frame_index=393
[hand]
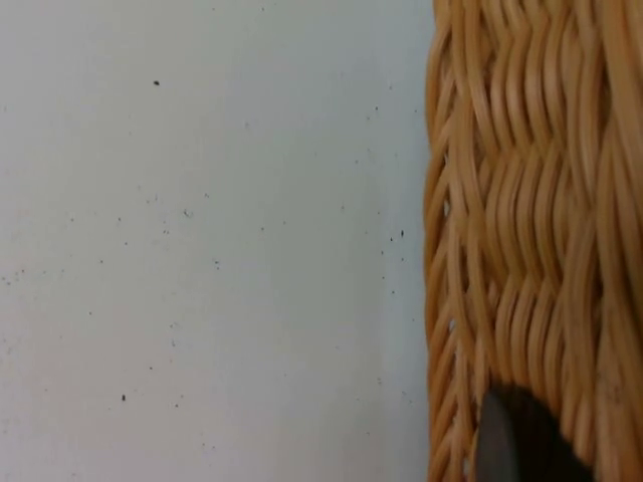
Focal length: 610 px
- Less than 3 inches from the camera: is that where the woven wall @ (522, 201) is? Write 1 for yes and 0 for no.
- 0
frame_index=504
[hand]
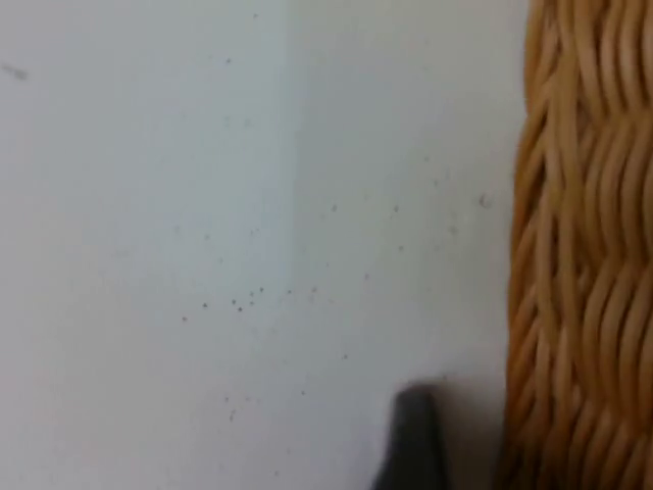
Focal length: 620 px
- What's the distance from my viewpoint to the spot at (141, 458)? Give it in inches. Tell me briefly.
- Looks like 4.5 inches.
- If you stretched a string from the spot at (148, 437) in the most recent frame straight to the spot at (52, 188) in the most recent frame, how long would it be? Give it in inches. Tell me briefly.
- ~1.8 inches
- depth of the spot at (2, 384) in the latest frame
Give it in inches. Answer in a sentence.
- That's 4.1 inches.
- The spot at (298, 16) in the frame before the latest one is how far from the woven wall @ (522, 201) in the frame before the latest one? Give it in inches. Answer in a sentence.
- That's roughly 5.7 inches.
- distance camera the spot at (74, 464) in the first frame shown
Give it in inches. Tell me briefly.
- Around 7.8 inches.
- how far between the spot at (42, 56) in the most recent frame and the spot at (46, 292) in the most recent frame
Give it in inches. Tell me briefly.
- 1.5 inches or so.
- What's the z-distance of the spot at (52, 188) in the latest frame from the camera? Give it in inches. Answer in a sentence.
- The camera is 4.1 inches from the spot at (52, 188) in the latest frame.
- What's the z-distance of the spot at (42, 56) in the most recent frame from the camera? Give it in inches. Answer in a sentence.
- The spot at (42, 56) in the most recent frame sits about 4.0 inches away.
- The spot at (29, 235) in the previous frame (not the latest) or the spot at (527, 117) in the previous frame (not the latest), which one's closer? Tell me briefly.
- The spot at (527, 117) in the previous frame (not the latest).
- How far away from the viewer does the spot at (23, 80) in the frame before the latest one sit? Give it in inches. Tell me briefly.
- 7.4 inches from the camera.
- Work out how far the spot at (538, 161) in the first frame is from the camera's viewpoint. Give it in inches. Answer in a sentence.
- Its depth is about 4.5 inches.
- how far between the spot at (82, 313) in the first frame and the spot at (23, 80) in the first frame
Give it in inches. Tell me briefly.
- 2.9 inches or so.
